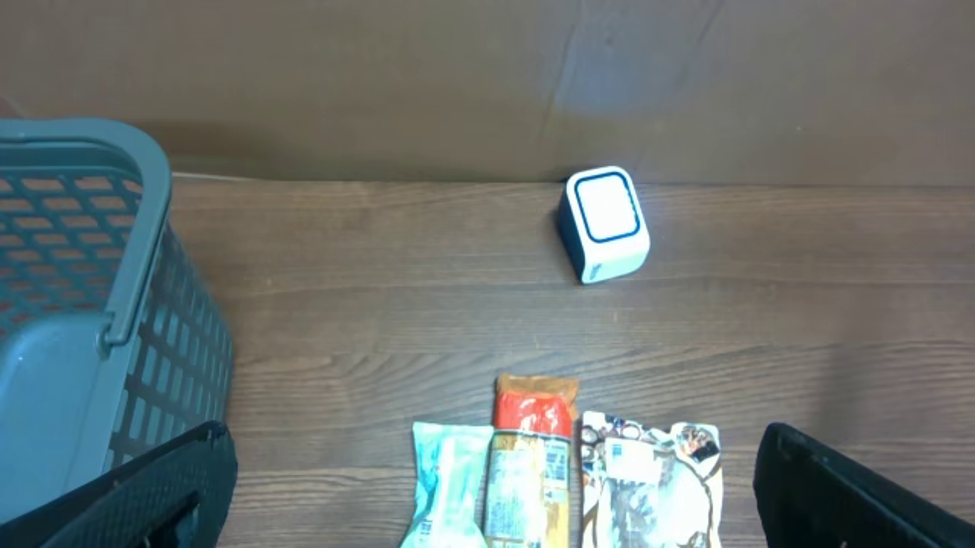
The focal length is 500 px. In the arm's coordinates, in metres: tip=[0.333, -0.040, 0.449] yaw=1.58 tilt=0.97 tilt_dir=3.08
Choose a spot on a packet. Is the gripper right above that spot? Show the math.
Packet: pixel (526, 509)
Going straight down, the gripper lands at: (435, 532)
Gap right in the picture ≈ 0.086 m
Gap up in the picture ≈ 0.020 m
Picture right, in the arm's axes = (cos(yaw), sin(yaw)) = (cos(1.58), sin(1.58)) = (-0.009, 1.000)
Picture up, in the arm's axes = (-sin(yaw), cos(yaw)) = (-1.000, -0.009)
Move = gap right · picture right + gap up · picture up = 0.086 · (-0.009, 1.000) + 0.020 · (-1.000, -0.009) = (-0.021, 0.086) m
New position = tip + move = (0.333, -0.040) + (-0.021, 0.086) = (0.312, 0.046) m
Distance to move = √((-0.021)² + 0.086²) = 0.089 m
Lined up (within 0.02 m)? 0.089 ≥ 0.02, so no
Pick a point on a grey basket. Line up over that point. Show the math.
Grey basket: pixel (116, 350)
Going straight down, the gripper lands at: (435, 532)
Gap right in the picture ≈ -0.205 m
Gap up in the picture ≈ 0.087 m
Picture right, in the arm's axes = (cos(yaw), sin(yaw)) = (cos(1.58), sin(1.58)) = (-0.009, 1.000)
Picture up, in the arm's axes = (-sin(yaw), cos(yaw)) = (-1.000, -0.009)
Move = gap right · picture right + gap up · picture up = -0.205 · (-0.009, 1.000) + 0.087 · (-1.000, -0.009) = (-0.085, -0.206) m
New position = tip + move = (0.333, -0.040) + (-0.085, -0.206) = (0.248, -0.246) m
Distance to move = √((-0.085)² + (-0.206)²) = 0.223 m
Lined up to begin with (within 0.02 m)? 0.223 ≥ 0.02, so no
